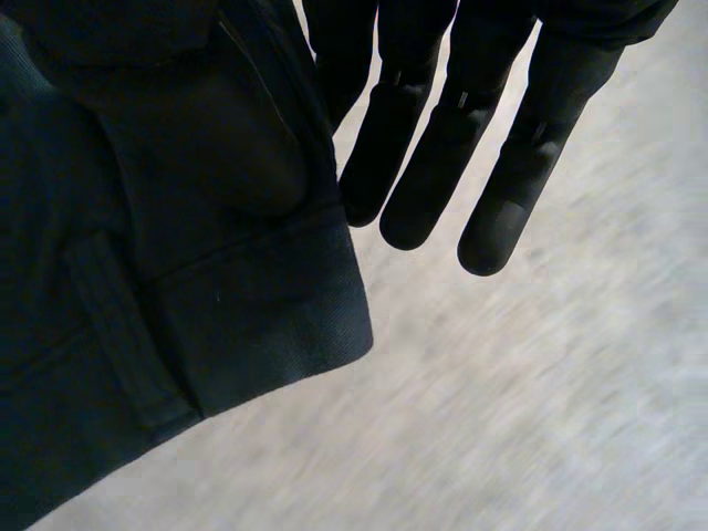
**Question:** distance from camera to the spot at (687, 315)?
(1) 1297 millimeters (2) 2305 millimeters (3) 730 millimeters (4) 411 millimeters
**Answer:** (3) 730 millimeters

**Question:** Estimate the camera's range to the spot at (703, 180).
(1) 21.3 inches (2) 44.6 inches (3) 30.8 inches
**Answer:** (3) 30.8 inches

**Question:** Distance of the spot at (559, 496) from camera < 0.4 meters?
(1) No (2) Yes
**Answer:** (1) No

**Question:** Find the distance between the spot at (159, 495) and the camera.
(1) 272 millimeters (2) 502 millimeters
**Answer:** (2) 502 millimeters

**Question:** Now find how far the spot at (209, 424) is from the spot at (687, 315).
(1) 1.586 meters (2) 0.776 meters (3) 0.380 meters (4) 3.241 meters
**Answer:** (2) 0.776 meters

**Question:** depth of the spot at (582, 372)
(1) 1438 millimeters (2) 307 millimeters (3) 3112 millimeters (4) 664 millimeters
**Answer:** (4) 664 millimeters

